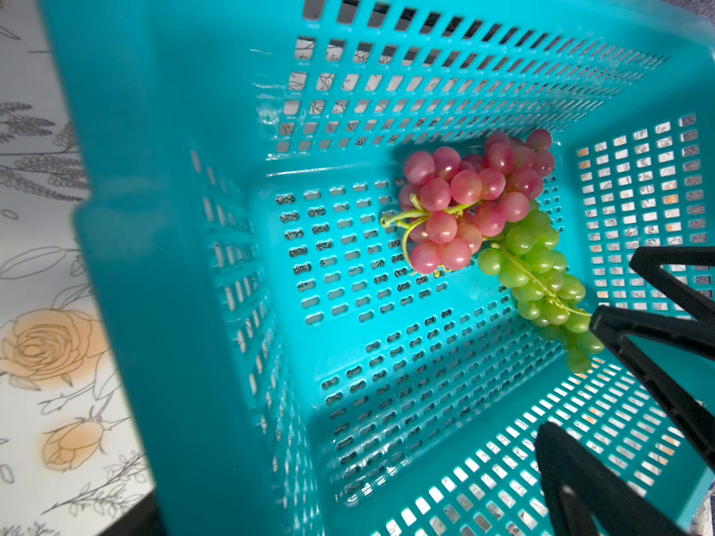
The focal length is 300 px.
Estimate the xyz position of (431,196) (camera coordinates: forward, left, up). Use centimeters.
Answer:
(17.3, -4.4, 3.9)

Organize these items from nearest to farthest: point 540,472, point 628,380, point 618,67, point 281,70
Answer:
point 540,472 < point 281,70 < point 618,67 < point 628,380

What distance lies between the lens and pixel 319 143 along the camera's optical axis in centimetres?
15.5

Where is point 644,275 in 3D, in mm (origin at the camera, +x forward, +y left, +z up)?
(184, -192, -5)

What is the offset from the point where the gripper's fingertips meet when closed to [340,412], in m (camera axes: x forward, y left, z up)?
(0.086, 0.019, -0.030)

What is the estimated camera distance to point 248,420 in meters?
0.061

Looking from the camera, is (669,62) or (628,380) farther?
(628,380)

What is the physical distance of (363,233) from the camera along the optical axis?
185 mm

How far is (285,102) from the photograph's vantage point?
121 mm

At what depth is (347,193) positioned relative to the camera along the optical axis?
0.180m

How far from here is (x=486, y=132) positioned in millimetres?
211

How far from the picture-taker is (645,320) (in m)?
0.140

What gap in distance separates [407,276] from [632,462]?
0.592 ft

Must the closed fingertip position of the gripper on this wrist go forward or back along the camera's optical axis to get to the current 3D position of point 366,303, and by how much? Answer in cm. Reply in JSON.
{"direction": "forward", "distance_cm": 9.2}

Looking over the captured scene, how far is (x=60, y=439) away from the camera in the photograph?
133 mm

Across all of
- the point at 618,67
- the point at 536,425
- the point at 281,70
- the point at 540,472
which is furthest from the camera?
the point at 536,425

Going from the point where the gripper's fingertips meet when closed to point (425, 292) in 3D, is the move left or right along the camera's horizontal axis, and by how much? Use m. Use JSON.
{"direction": "right", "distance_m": 0.039}

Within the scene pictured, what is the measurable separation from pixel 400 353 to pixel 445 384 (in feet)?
0.151

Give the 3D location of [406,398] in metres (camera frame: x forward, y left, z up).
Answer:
(0.197, -0.033, -0.081)

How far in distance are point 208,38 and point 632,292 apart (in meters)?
0.340

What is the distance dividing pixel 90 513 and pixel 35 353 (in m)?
0.066

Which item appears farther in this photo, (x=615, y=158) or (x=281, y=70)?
(x=615, y=158)

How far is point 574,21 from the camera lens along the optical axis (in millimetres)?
121

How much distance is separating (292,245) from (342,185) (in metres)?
0.045

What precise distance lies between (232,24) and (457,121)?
14.2cm

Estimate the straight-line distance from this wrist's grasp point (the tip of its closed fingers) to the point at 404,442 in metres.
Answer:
0.118

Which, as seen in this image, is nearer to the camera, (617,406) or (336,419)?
(336,419)
